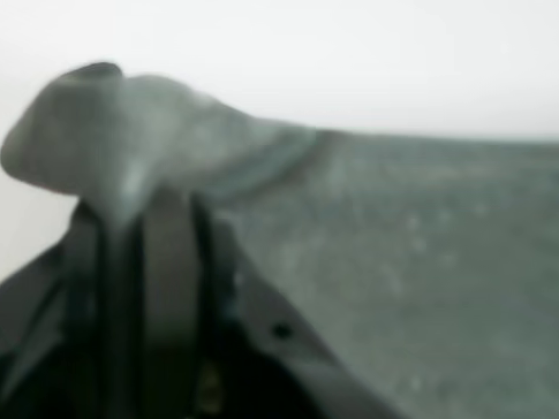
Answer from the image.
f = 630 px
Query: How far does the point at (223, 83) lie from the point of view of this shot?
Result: 0.23 m
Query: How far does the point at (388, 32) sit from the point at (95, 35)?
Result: 0.11 m
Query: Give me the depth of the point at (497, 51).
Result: 0.24 m
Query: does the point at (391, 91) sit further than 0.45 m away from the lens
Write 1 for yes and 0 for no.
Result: 0
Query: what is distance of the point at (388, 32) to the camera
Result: 0.24 m
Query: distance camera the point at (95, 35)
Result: 0.23 m
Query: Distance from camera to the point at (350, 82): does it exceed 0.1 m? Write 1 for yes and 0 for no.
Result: 1
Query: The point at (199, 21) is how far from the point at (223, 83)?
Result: 0.03 m
